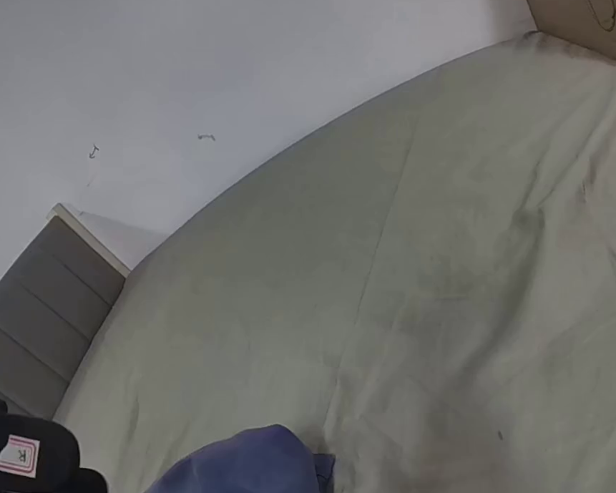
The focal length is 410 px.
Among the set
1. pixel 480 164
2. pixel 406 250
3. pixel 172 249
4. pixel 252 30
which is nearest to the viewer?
pixel 406 250

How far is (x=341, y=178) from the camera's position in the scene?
664 mm

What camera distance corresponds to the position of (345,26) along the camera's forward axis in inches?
39.01

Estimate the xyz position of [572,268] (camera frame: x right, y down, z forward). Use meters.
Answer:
(0.185, 0.007, 0.249)

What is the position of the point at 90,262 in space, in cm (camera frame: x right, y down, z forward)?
(-76.7, 0.9, 135.0)

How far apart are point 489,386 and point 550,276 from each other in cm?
9.9

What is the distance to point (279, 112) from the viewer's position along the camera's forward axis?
1.142 m

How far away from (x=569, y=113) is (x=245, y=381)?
0.488 metres

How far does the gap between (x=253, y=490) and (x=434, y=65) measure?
3.514ft

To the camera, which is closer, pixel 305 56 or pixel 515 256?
pixel 515 256

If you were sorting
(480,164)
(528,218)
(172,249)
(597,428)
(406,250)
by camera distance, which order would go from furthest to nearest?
1. (172,249)
2. (480,164)
3. (406,250)
4. (528,218)
5. (597,428)

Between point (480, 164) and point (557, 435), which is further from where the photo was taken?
point (480, 164)

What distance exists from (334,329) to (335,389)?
70mm

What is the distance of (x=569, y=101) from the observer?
0.451 meters

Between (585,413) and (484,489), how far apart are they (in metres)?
0.071

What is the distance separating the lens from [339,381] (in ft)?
1.015

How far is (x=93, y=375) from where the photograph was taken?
0.851 m

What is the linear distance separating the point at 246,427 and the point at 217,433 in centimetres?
4.3

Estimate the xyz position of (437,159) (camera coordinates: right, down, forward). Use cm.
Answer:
(16.0, -11.8, 51.2)

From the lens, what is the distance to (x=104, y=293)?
52.57 inches

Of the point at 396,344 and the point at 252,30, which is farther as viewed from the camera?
the point at 252,30

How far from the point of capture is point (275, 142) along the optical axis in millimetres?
1187

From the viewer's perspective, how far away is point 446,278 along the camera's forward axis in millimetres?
323
